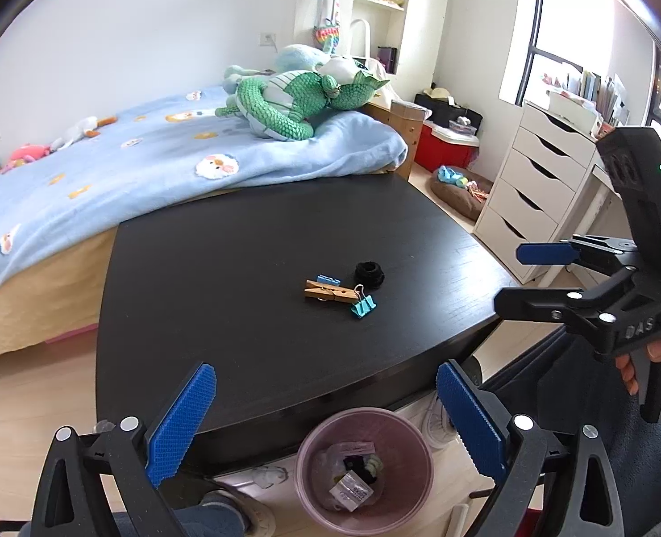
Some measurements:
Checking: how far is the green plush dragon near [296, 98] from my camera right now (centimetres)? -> Somewhere near 53.4cm.
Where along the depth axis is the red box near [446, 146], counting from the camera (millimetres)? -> It's about 1439mm away.
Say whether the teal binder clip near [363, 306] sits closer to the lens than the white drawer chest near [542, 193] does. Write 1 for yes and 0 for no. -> 1
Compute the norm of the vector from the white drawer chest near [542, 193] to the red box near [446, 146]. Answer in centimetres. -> The distance is about 79.8cm.
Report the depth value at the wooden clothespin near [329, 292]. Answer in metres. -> Depth: 0.304m.
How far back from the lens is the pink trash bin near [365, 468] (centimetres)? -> Looks like 44.7cm.
